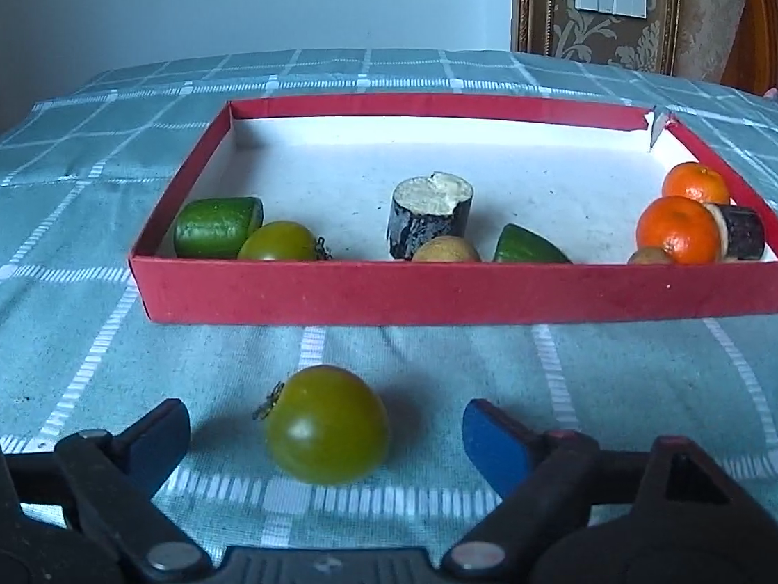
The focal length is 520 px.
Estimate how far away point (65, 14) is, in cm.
69.9
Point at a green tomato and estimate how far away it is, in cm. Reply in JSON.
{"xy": [327, 425], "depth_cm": 13.2}
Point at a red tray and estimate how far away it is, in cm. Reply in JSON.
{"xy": [468, 292], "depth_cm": 18.6}
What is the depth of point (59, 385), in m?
0.183
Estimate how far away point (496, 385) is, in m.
0.174
